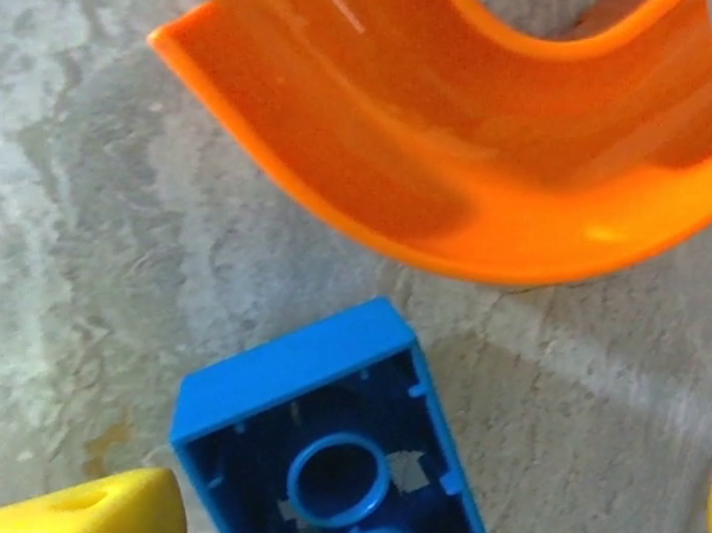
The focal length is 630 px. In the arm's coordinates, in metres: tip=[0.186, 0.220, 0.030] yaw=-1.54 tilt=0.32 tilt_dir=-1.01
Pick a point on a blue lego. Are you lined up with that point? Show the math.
Blue lego: pixel (311, 440)
Spot straight below the gripper: (447, 494)
Gap right in the picture ~ -0.020 m
Gap up in the picture ~ 0.015 m
Picture right, in the arm's axes = (cos(yaw), sin(yaw)) = (cos(-1.54), sin(-1.54)) = (0.031, -1.000)
Picture up, in the arm's axes = (-sin(yaw), cos(yaw)) = (1.000, 0.031)
Move = gap right * picture right + gap up * picture up = -0.020 * (0.031, -1.000) + 0.015 * (1.000, 0.031) = (0.014, 0.020) m
New position = tip + move = (0.186, 0.220) + (0.014, 0.020) = (0.200, 0.240) m
Distance to move = sqrt(0.014**2 + 0.020**2) = 0.024 m
Lined up (within 0.02 m)? 0.024 >= 0.02, so no
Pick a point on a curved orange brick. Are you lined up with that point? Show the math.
Curved orange brick: pixel (479, 150)
Spot straight below the gripper: (447, 494)
Gap right in the picture ~ 0.009 m
Gap up in the picture ~ 0.049 m
Picture right, in the arm's axes = (cos(yaw), sin(yaw)) = (cos(-1.54), sin(-1.54)) = (0.031, -1.000)
Picture up, in the arm's axes = (-sin(yaw), cos(yaw)) = (1.000, 0.031)
Move = gap right * picture right + gap up * picture up = 0.009 * (0.031, -1.000) + 0.049 * (1.000, 0.031) = (0.049, -0.007) m
New position = tip + move = (0.186, 0.220) + (0.049, -0.007) = (0.235, 0.213) m
Distance to move = sqrt(0.049**2 + (-0.007)**2) = 0.049 m
Lined up (within 0.02 m)? 0.049 >= 0.02, so no
